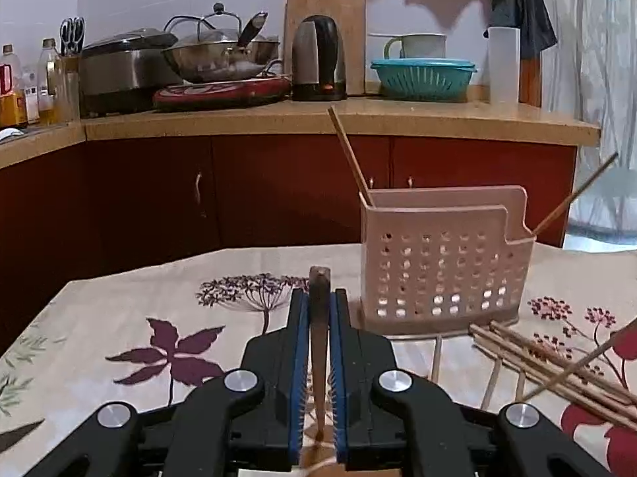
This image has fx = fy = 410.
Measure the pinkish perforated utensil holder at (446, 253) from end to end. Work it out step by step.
Real span ≈ 15.4 cm
Edges: (445, 187), (449, 334)
Span in pixels = sqrt((449 - 445)^2 + (334 - 187)^2) = 147 px
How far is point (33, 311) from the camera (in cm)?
68.3
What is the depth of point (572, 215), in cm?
138.8
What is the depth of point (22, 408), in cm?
26.6
